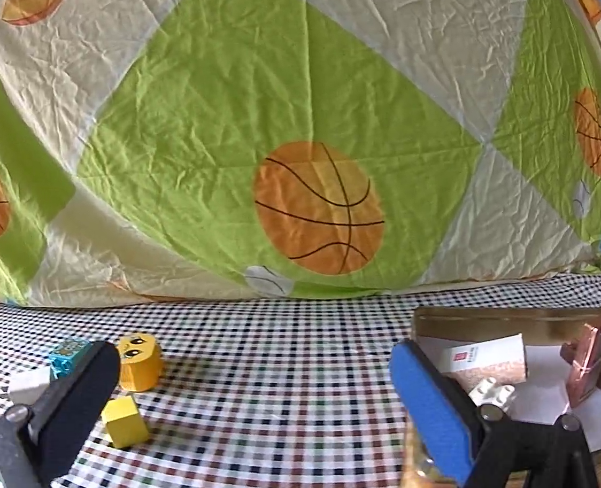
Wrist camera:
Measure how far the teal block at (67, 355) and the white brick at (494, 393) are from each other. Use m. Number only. 0.362
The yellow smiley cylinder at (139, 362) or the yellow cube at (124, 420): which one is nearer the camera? yellow cube
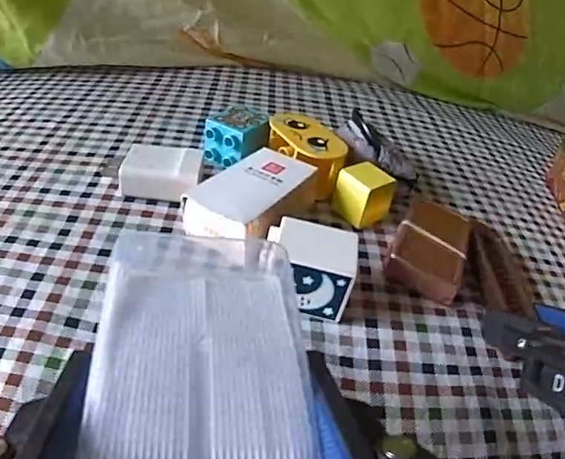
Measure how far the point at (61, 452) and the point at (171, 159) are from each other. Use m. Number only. 0.211
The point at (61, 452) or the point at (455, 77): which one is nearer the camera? point at (61, 452)
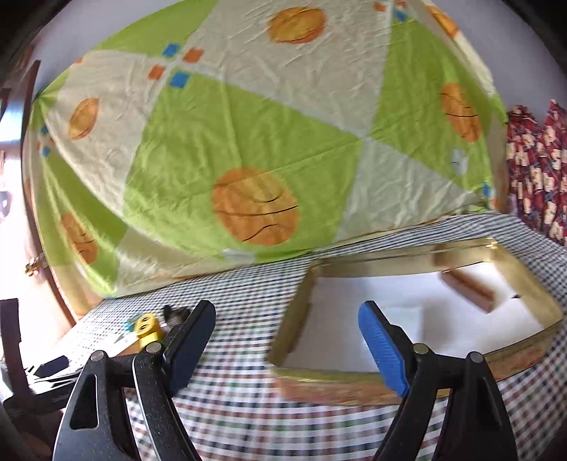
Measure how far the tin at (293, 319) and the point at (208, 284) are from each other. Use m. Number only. 0.271
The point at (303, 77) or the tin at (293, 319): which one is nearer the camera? tin at (293, 319)
